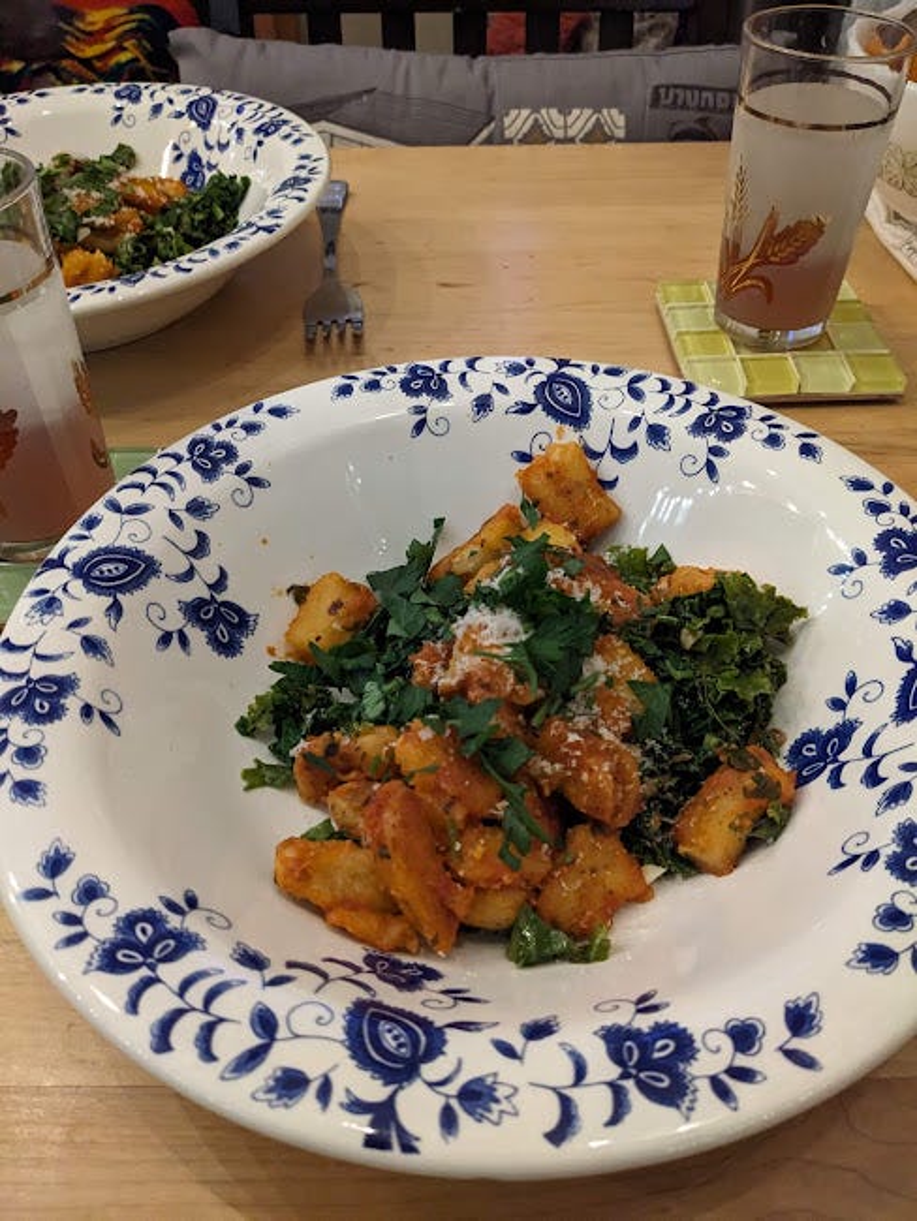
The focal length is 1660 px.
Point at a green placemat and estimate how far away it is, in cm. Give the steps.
Location: (780, 370)
Endpoints: (666, 331), (904, 376)
Size in the image = sqrt((904 - 666)^2 + (376 - 331)^2) = 242 px
Real size: about 10.7 cm
Depth = focal length * real size / size in the image = 1660 * 10.7 / 242 = 73.4 cm
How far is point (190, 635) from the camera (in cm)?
57.7
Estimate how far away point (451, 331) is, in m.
0.76
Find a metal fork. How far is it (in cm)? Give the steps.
Location: (331, 286)
Endpoints: (327, 337), (333, 179)
Size in the image = sqrt((333 - 327)^2 + (337 - 179)^2) = 158 px
Real size: about 7.3 cm
Depth = focal length * real size / size in the image = 1660 * 7.3 / 158 = 76.7 cm
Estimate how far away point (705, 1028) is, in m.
0.47
